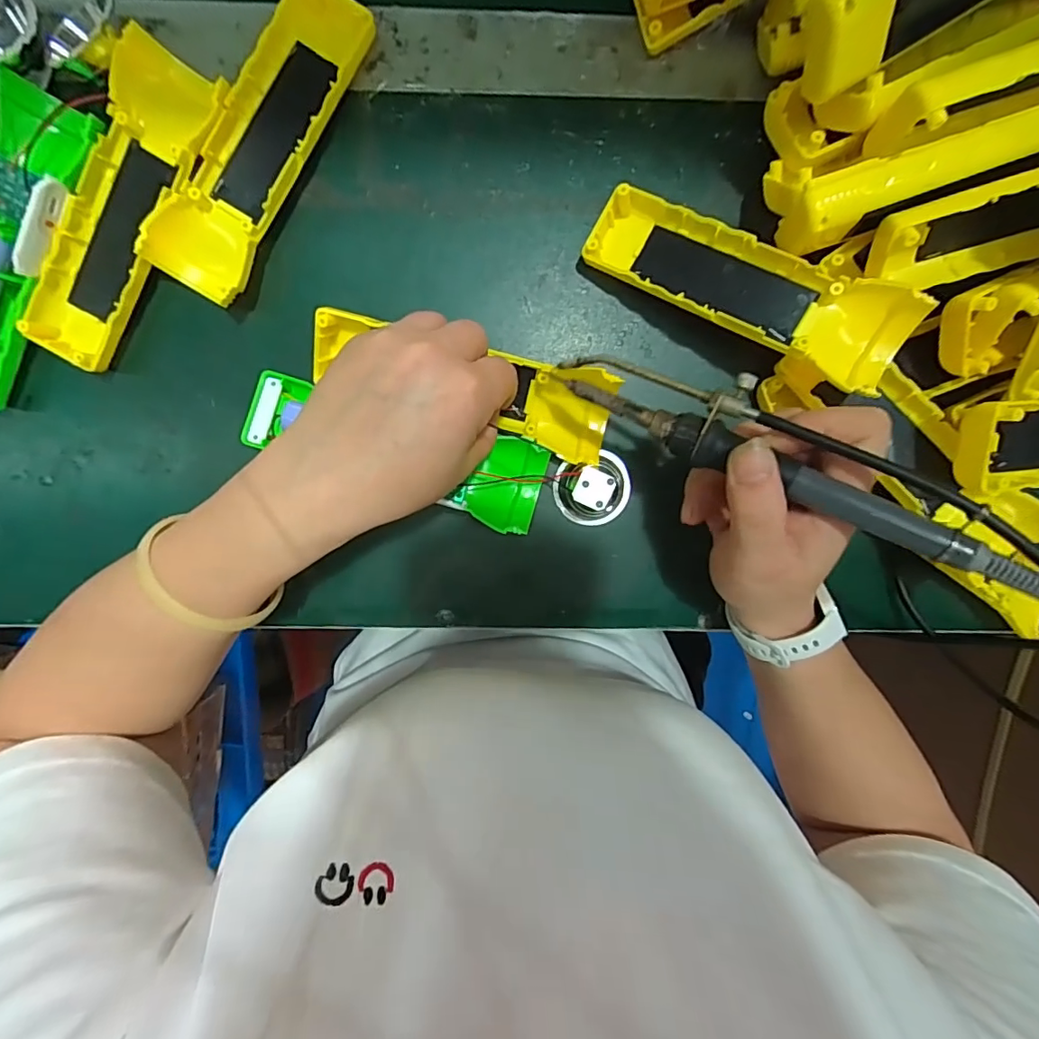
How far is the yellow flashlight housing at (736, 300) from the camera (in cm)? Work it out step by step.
Endpoints: (588, 238), (897, 353)
True size ≈ 17.1 cm
Apparent size = √((897 - 588)² + (353 - 238)²) = 330 px
Focal length ≈ 510 px
Distance = focal length × true size / apparent size = 510 × 17.1 / 330 = 26.4 cm
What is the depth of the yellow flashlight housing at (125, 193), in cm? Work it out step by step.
Endpoints: (174, 57), (48, 352)
True size ≈ 16.9 cm
Apparent size = √((174 - 48)² + (352 - 57)²) = 321 px
Distance = focal length × true size / apparent size = 510 × 16.9 / 321 = 26.9 cm
